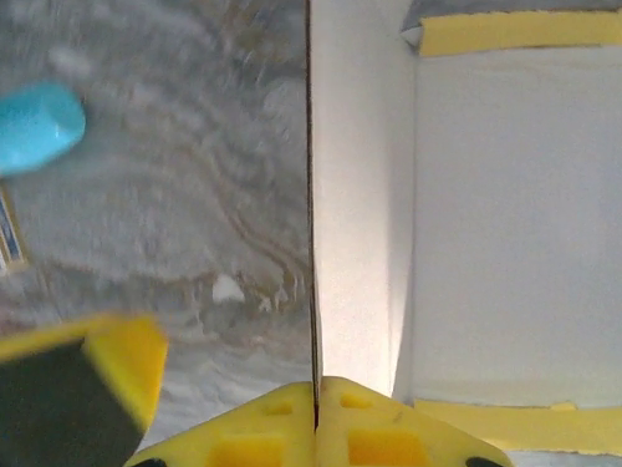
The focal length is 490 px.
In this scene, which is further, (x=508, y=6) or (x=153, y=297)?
(x=153, y=297)

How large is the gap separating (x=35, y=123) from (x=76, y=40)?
2.76 inches

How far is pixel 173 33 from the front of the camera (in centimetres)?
29.4

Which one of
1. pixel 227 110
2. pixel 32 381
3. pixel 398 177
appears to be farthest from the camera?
pixel 227 110

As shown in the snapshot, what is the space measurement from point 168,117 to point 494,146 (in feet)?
0.633

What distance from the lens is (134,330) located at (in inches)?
6.39

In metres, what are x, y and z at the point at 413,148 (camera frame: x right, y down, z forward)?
(0.054, -0.044, 0.254)

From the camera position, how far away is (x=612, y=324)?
252mm

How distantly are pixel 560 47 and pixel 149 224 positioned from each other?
0.256 meters

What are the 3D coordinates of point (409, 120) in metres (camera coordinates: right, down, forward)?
(0.051, -0.058, 0.247)

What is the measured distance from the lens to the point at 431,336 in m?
0.267

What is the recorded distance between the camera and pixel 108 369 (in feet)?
0.473

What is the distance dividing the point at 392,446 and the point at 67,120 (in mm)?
286

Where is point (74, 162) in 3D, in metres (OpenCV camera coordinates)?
(-0.158, -0.047, 0.321)

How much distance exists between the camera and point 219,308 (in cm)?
31.0

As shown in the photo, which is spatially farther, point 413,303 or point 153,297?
point 153,297

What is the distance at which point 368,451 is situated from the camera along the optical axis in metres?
0.073

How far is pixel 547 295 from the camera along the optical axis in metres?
0.255

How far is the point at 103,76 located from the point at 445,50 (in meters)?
0.212

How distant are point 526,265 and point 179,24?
9.62 inches

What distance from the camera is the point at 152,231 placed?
314 mm

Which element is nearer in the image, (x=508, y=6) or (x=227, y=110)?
(x=508, y=6)

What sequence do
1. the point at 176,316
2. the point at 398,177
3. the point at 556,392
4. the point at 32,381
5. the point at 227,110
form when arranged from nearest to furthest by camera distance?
the point at 32,381, the point at 398,177, the point at 556,392, the point at 227,110, the point at 176,316
